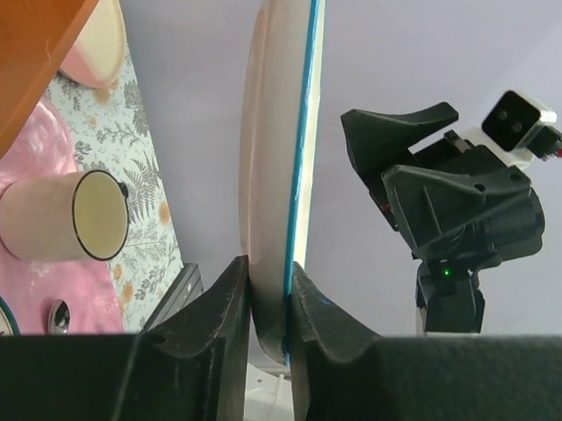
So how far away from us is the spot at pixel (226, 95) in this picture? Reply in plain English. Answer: 0.66 m, roughly.
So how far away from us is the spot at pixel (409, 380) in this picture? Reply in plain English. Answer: 0.03 m, roughly.
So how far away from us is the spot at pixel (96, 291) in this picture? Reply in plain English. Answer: 0.46 m, roughly.
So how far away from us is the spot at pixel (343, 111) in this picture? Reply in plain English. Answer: 0.64 m, roughly.
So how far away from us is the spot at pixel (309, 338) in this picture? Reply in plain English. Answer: 0.07 m, roughly.
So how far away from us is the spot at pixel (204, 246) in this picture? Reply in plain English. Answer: 0.79 m, roughly.
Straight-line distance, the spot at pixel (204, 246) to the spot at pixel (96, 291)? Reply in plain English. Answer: Roughly 0.33 m.
